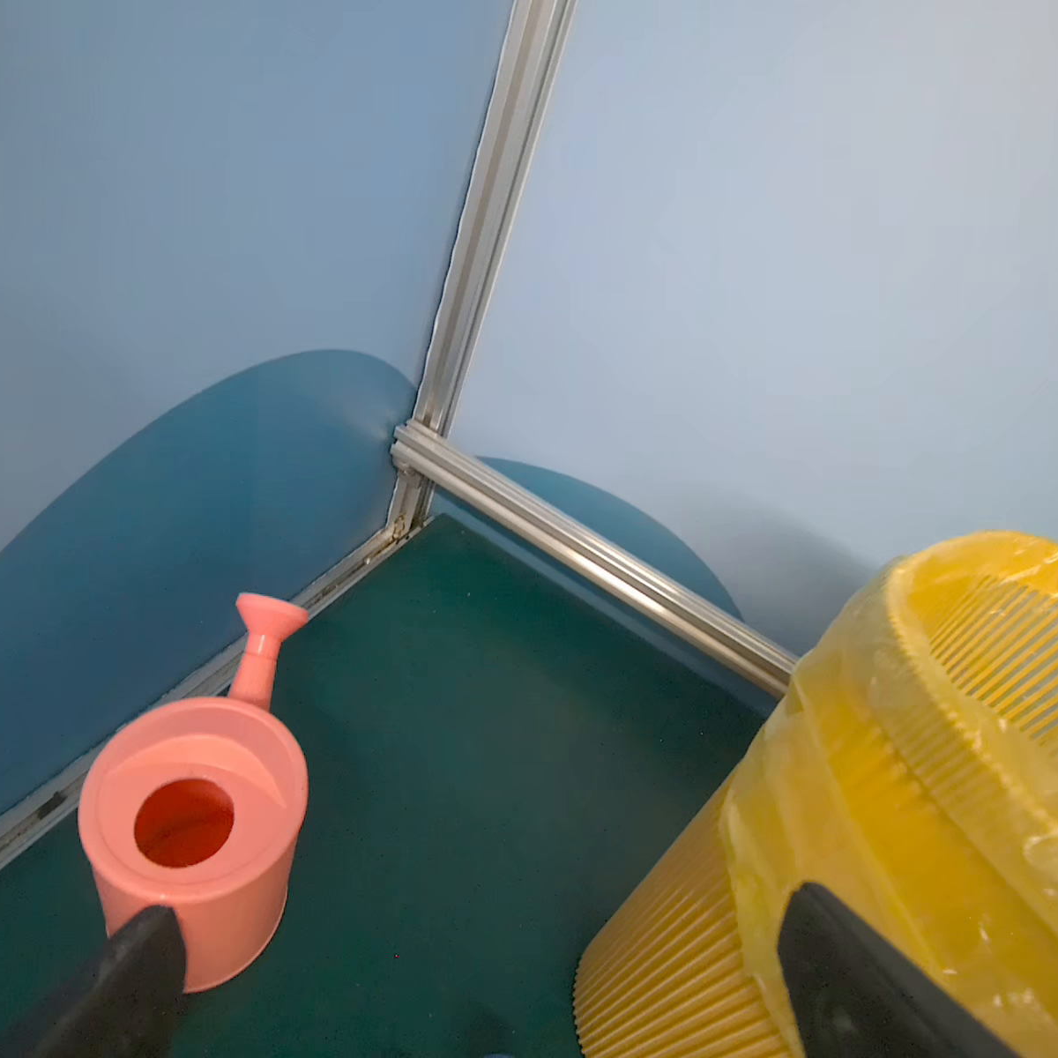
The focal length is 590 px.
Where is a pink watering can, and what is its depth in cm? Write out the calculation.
Location: (193, 802)
Opposite edges: (92, 764), (304, 811)
Span in pixels = √((304 - 92)² + (811 - 764)²) = 217 px
Actual span ≈ 9.2 cm
Distance from the camera = focal length × actual span / span in pixels = 590 × 9.2 / 217 = 25.0 cm
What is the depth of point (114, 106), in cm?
23.4
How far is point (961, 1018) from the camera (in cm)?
6.7
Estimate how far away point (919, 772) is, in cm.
16.3
